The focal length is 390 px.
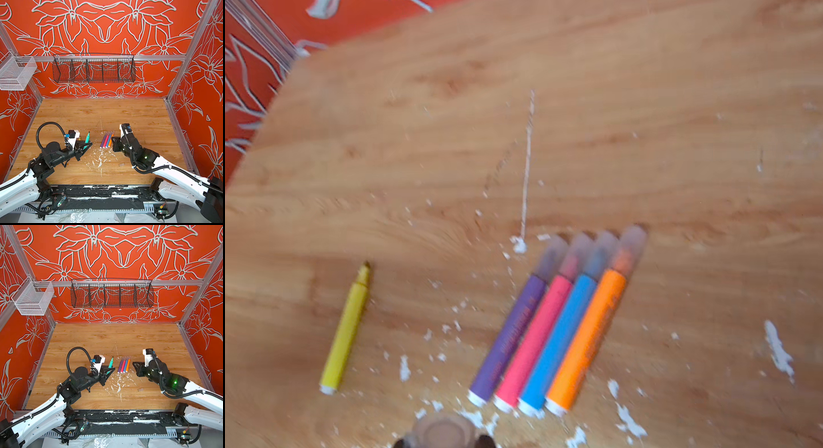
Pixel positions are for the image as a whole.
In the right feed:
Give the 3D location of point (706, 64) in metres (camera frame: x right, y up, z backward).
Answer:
(0.143, 0.122, -0.359)

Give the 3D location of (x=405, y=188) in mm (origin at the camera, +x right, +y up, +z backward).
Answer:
(-135, 38, -417)

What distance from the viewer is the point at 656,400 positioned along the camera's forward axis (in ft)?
0.827

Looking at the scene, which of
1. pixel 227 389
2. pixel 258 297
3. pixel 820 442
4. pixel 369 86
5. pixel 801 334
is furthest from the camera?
pixel 369 86

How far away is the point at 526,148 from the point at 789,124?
0.193 meters

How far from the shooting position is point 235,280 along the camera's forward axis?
0.451 m

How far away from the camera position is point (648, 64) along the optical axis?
38.0 centimetres

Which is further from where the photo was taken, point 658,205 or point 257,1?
point 257,1

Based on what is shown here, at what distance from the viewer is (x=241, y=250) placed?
47.6 cm

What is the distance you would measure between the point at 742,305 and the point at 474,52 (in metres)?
0.386

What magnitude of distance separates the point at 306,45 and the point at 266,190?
0.339 meters

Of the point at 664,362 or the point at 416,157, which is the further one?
the point at 416,157

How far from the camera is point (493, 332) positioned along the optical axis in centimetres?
30.4

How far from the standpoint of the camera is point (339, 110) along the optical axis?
549 mm

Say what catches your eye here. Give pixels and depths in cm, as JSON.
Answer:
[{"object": "uncapped yellow pen", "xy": [346, 335], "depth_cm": 33.6}]

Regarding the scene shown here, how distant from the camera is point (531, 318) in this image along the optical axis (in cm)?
29.3

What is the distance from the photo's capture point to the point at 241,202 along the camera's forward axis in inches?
21.03

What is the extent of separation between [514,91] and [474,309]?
0.231 m
